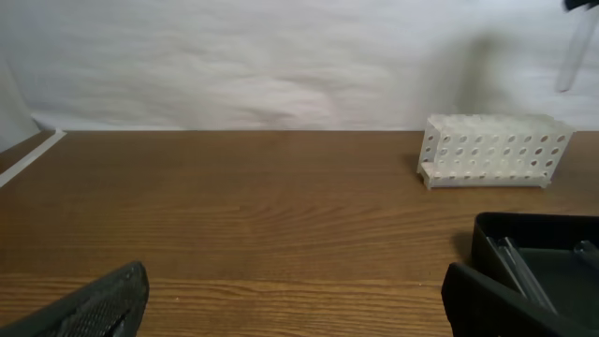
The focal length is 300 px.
The rack located at column 491, row 151 has a depth from the camera of 0.426 m.
When the pale wall located at column 282, row 56 and the point at column 321, row 182 are compared by distance to the camera, the closer is the point at column 321, row 182.
The segment joining the rack located at column 491, row 151 and the point at column 197, row 24 has a length of 0.535 m.
